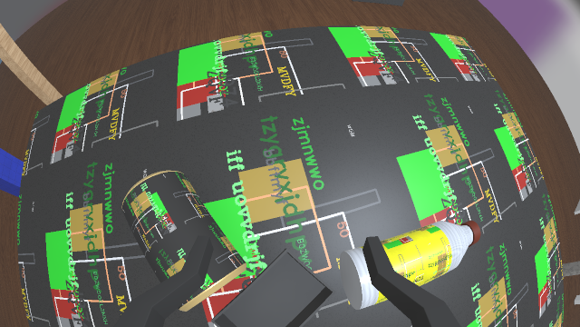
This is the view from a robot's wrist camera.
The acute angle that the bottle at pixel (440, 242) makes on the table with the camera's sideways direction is 10°.
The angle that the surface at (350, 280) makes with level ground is 90°.
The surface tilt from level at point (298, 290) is 0°.
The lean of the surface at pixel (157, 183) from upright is 62°.
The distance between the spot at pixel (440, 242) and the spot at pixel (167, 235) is 24 centimetres.
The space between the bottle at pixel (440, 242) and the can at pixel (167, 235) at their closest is 9 centimetres.
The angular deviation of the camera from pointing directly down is 22°.
